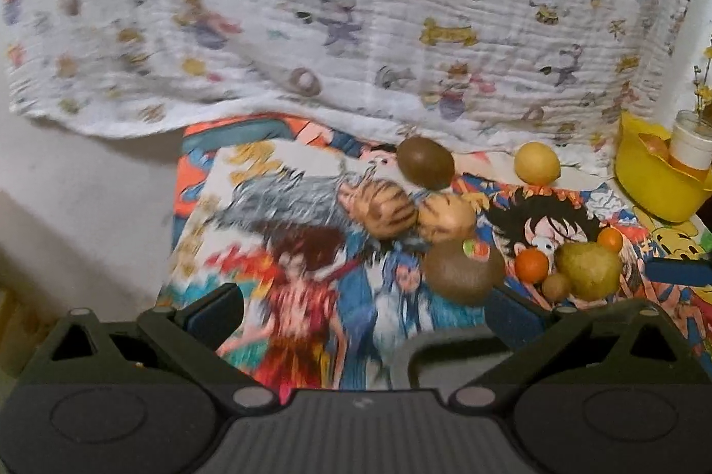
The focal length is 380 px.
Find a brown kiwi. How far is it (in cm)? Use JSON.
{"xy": [425, 162], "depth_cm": 38.9}
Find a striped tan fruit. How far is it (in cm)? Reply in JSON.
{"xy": [385, 208], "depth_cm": 30.8}
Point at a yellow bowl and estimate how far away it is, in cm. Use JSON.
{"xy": [666, 192], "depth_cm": 42.3}
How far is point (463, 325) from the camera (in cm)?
27.3
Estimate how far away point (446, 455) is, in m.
0.043
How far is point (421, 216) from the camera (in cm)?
32.1
